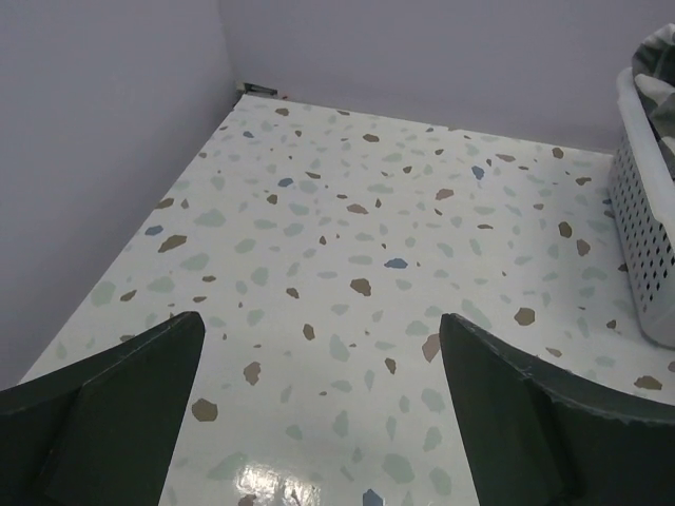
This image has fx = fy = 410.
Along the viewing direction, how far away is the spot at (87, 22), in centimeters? approx. 30.6 centimeters
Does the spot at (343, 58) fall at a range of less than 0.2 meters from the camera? no
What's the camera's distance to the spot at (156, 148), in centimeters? approx. 40.9 centimeters
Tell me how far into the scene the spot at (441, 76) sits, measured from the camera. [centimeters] approx. 46.0 centimeters
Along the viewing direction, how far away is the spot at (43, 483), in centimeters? approx. 6.8 centimeters
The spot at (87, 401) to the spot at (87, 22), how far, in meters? approx. 0.337 meters
